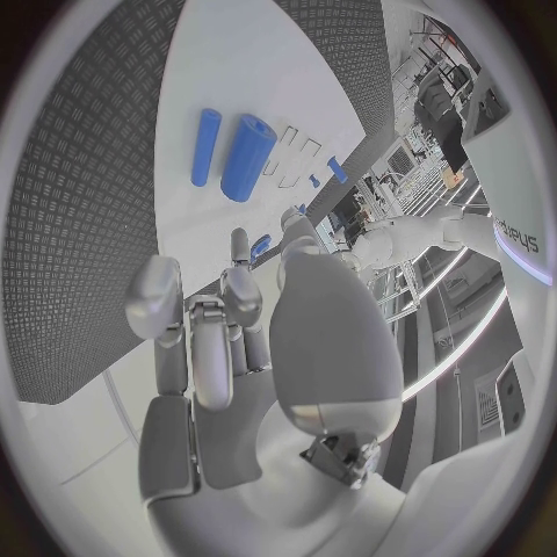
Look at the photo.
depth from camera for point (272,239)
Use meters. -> The camera sees point (272,239) at a depth of 0.443 meters.
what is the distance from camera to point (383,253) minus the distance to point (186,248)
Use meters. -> Relative to the camera, point (383,253) is deeper than point (186,248) by 0.194 meters.
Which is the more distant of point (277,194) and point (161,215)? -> Comparing how far point (277,194) and point (161,215) are from the camera, the farther is point (277,194).
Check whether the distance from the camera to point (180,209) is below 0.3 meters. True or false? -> true
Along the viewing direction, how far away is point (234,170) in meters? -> From the lens, point (234,170) is about 0.117 meters away.
